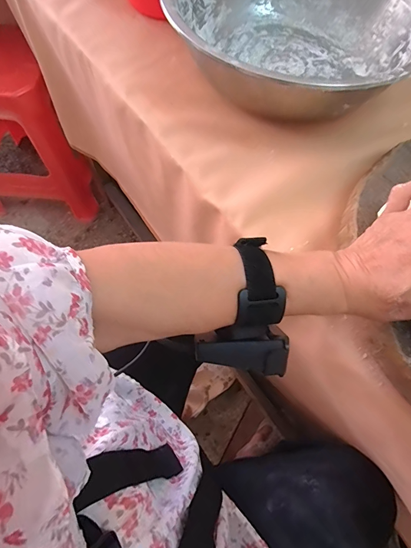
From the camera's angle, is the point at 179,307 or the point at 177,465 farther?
the point at 177,465

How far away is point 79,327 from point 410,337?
0.26 meters

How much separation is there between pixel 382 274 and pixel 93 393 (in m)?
0.21

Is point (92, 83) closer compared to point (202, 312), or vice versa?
point (202, 312)

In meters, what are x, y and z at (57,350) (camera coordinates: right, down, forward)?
(-0.073, 0.037, 0.173)

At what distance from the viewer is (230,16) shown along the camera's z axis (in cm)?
50.5

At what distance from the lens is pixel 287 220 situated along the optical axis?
378mm

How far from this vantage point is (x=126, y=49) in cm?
48.9

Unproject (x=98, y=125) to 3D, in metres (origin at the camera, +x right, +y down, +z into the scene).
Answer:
(-0.214, -0.297, 0.658)

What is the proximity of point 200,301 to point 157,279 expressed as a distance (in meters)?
0.03

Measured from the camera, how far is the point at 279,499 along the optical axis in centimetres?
43.9

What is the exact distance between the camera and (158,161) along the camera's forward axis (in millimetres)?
463

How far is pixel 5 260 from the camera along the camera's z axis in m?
0.17

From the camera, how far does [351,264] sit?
26.0 cm

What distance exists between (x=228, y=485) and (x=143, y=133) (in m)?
0.46

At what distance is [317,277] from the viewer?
9.80 inches

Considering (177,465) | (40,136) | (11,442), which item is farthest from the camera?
(40,136)

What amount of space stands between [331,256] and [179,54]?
1.325 feet

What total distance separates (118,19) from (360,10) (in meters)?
0.38

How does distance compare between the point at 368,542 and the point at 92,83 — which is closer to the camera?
the point at 368,542

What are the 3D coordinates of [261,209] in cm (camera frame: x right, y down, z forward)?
(6.3, -7.4, 38.0)

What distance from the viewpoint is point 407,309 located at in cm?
24.3

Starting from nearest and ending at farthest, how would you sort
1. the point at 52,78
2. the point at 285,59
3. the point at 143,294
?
1. the point at 143,294
2. the point at 285,59
3. the point at 52,78
